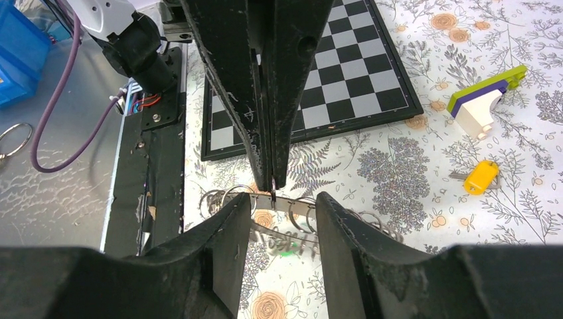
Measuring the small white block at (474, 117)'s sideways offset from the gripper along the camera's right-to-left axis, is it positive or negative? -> negative
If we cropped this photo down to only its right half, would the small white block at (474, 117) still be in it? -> yes
